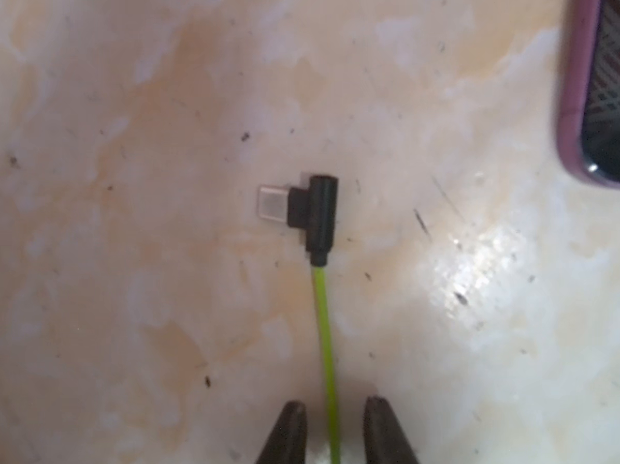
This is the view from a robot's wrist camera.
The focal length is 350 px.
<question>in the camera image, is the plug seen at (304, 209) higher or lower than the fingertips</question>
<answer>higher</answer>
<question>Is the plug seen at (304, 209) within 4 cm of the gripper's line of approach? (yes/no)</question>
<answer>no</answer>
